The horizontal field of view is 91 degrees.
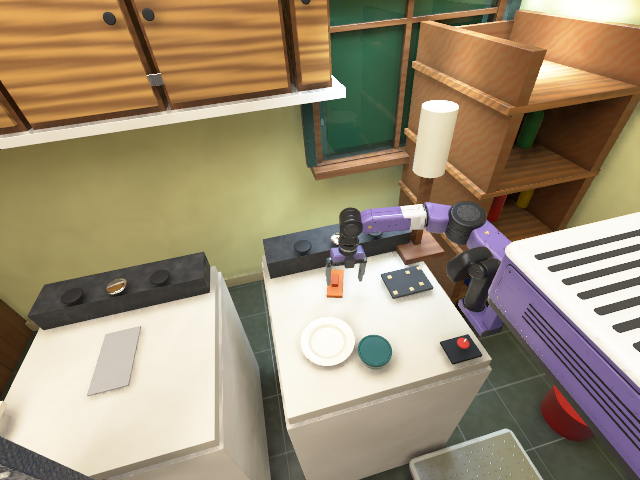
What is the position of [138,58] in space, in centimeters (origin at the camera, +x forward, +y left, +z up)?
(113.2, 64.9, 64.9)

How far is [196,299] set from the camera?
122.1 cm

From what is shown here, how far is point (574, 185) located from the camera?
4.926 feet

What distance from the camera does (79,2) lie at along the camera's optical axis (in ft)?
3.297

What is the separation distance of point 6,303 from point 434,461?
2760 millimetres

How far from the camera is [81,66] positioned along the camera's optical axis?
3.634 ft

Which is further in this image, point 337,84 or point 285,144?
point 285,144

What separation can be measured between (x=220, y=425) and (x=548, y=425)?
1692 mm

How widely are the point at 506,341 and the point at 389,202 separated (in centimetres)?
119.2

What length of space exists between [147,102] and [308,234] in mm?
809

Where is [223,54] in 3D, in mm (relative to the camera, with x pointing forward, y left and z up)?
(1187, 362, 696)

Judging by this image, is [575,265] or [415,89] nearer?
[575,265]

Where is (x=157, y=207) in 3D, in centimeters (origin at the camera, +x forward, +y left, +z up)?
(194.2, 99.8, 19.9)

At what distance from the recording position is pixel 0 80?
1099 mm

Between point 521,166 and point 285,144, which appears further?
point 285,144

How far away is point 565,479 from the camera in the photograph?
4.830 feet

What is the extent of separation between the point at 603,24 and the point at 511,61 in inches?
21.49

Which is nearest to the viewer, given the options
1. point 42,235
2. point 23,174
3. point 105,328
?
point 105,328

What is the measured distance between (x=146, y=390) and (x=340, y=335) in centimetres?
62.2

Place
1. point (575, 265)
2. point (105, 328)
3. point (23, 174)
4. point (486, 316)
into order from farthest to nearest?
point (23, 174) → point (105, 328) → point (486, 316) → point (575, 265)

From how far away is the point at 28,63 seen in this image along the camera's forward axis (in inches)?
42.07

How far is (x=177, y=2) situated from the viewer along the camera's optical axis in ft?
3.483

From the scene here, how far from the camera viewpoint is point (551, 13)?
148.2 cm
